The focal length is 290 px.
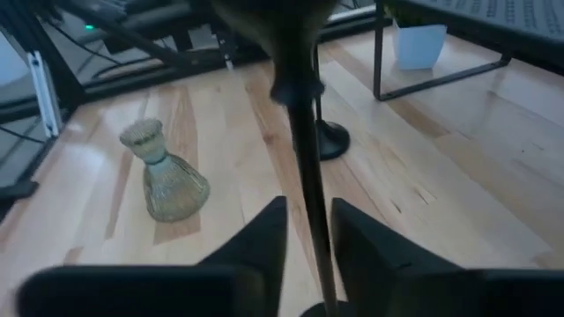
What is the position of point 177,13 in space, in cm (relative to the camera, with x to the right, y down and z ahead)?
(-28.5, -40.1, 77.8)

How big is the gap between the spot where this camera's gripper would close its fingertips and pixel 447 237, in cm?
17.5

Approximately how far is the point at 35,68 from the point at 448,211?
637 millimetres

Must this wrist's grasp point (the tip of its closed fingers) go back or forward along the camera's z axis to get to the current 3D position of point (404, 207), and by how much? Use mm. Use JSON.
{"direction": "forward", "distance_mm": 148}

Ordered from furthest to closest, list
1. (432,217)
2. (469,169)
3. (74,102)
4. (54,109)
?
1. (74,102)
2. (54,109)
3. (469,169)
4. (432,217)

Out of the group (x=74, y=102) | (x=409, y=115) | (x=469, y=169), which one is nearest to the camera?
(x=469, y=169)

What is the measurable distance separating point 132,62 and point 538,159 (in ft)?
2.414

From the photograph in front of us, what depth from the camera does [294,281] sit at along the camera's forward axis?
8.70 inches

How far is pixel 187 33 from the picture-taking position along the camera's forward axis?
82.6cm

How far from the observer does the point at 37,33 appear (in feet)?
1.549

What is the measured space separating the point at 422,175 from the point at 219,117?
0.944ft

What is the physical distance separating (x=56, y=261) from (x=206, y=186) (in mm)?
154

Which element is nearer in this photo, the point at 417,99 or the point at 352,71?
the point at 417,99

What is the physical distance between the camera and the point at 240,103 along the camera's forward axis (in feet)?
1.502

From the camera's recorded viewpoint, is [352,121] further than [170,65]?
No

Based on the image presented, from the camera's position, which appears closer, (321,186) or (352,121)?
(321,186)

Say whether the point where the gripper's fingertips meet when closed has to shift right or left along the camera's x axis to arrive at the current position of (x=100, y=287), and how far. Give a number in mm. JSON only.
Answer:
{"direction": "left", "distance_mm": 33}

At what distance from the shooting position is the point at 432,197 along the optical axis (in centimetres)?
26.0

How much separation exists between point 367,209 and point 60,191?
1.190 ft

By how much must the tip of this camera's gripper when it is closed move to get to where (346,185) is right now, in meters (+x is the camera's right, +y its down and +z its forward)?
(0.054, 0.006, 0.180)

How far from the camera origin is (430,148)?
31.0cm

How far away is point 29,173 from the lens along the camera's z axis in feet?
1.286

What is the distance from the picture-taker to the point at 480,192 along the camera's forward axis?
25.7 centimetres

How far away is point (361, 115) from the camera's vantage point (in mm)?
379

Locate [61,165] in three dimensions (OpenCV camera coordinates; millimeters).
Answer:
(-308, 6, 398)

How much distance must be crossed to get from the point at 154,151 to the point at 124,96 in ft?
1.193

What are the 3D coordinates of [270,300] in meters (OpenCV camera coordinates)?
(-0.003, 0.032, 0.066)
